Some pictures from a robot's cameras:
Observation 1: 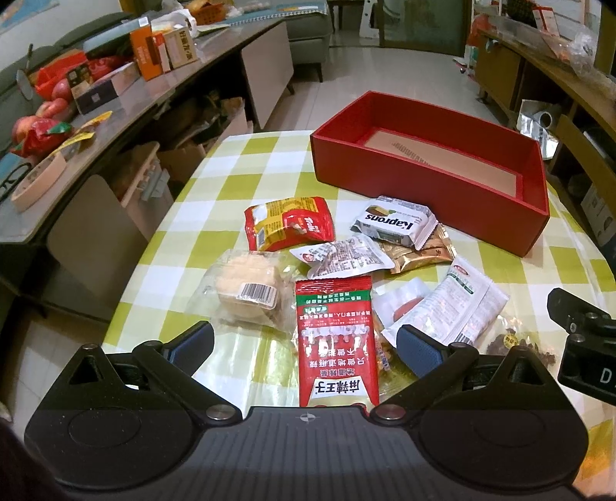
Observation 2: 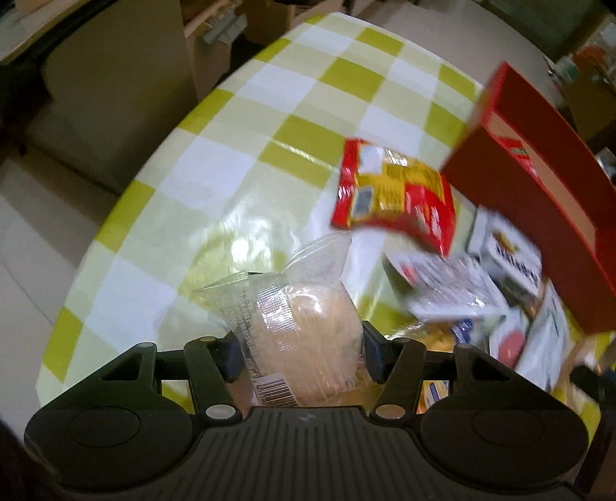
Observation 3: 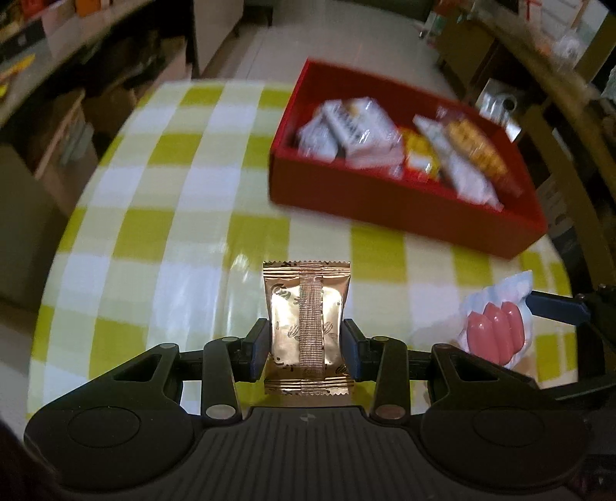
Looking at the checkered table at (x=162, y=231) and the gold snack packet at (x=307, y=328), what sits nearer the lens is the gold snack packet.
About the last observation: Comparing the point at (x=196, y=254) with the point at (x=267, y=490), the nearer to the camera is the point at (x=267, y=490).
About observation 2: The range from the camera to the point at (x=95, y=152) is 15.1 cm.
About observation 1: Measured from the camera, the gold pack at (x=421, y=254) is 27.0 cm away.
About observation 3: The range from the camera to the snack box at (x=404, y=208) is 23.9 cm.
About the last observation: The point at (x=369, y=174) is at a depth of 21.1 cm.
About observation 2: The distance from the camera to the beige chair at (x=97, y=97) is 12.3 cm.
